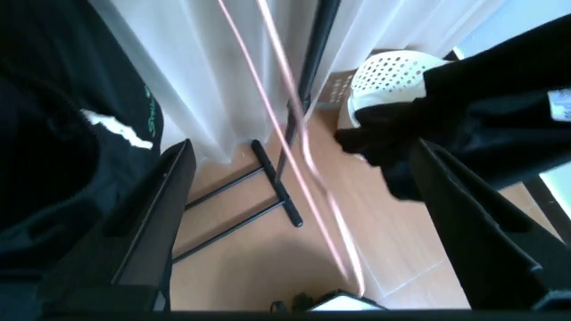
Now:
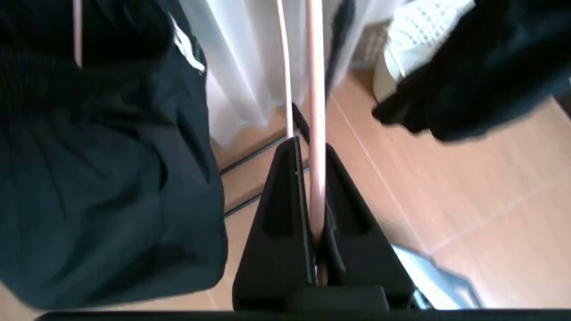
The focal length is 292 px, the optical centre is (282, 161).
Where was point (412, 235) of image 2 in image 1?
[370, 279]
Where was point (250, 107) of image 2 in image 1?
[211, 148]
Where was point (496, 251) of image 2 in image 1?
[449, 294]
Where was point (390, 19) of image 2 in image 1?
[354, 69]
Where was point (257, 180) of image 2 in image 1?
[217, 219]
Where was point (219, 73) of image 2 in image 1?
[178, 120]
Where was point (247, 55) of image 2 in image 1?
[207, 105]
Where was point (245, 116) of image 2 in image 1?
[207, 154]
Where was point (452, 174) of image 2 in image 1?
[410, 217]
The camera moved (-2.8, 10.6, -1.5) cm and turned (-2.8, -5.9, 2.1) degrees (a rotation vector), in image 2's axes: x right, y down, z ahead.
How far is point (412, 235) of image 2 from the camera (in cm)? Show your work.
Match in image 1: (370, 279)
Lens distortion: small
With the camera's turn undone = (370, 279) rotated by (2.8, 5.9, -2.1) degrees = (406, 263)
Parallax in y = 263 - 235 = 28 px
Pixels from centre = 263 - 161 = 102 px
Depth = (focal length · move down - pixels from centre · move ahead) / parallax = (292 · 10.6 - 102 · (-1.5)) / 28 = (3095.2 - (-153)) / 28 = 3248.2 / 28 = 116.0 cm
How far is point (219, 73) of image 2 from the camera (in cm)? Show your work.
Match in image 1: (178, 120)
Lens distortion: small
With the camera's turn undone = (178, 120) rotated by (2.8, 5.9, -2.1) degrees = (209, 110)
Parallax in y = 110 - 73 = 37 px
Pixels from centre = 110 - 161 = -51 px
Depth = (focal length · move down - pixels from centre · move ahead) / parallax = (292 · 10.6 - (-51) · (-1.5)) / 37 = (3095.2 - 76.5) / 37 = 3018.7 / 37 = 81.6 cm
